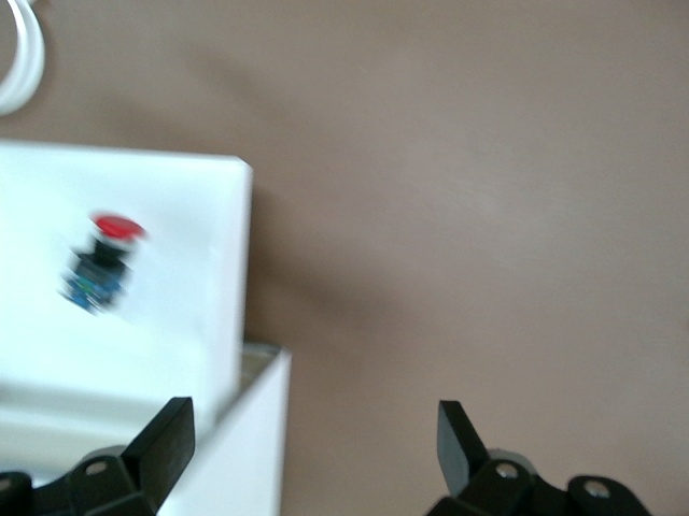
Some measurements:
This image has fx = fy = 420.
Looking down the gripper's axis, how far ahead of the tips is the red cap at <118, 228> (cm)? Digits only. 19.3
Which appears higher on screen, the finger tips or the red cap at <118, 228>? the red cap at <118, 228>
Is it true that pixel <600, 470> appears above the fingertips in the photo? no
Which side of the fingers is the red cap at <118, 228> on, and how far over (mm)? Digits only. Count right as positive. -178
